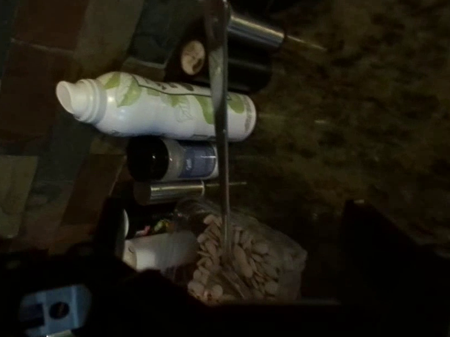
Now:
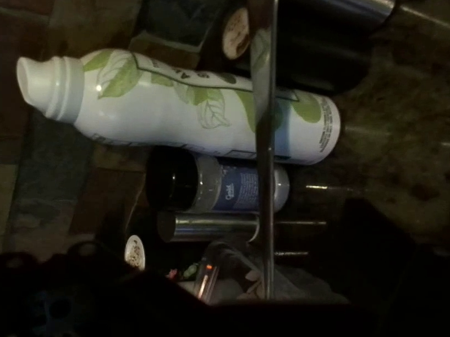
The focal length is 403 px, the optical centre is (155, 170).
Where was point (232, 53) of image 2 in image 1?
[189, 70]
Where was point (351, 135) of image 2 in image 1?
[263, 120]
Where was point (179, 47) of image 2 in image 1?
[152, 66]
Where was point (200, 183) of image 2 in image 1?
[170, 159]
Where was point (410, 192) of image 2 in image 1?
[300, 153]
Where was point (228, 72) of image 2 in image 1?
[186, 82]
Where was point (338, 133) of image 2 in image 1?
[255, 119]
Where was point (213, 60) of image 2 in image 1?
[172, 72]
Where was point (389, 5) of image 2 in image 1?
[281, 36]
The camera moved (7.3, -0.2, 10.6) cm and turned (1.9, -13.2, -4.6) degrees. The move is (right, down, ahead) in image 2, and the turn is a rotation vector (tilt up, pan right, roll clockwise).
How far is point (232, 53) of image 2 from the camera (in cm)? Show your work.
Match in image 1: (189, 70)
Lens distortion: small
With the camera's turn undone = (189, 70) rotated by (-1.9, 13.2, 4.6) degrees = (293, 87)
Shift in x = 293 - 232 = 61 px
Pixels from centre = 293 - 155 = 138 px
Depth = (focal length · move right - pixels from centre · move ahead) / shift = (403 · 7.3 - 138 · 10.6) / 61 = (2941.9 - 1462.8) / 61 = 1479.1 / 61 = 24.2 cm
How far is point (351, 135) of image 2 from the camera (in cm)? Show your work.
Match in image 1: (263, 120)
Lens distortion: small
With the camera's turn undone = (263, 120) rotated by (-1.9, 13.2, 4.6) degrees = (374, 143)
Shift in x = 374 - 351 = 23 px
Pixels from centre = 374 - 155 = 219 px
Depth = (focal length · move right - pixels from centre · move ahead) / shift = (403 · 7.3 - 219 · 10.6) / 23 = (2941.9 - 2321.4) / 23 = 620.5 / 23 = 27.0 cm
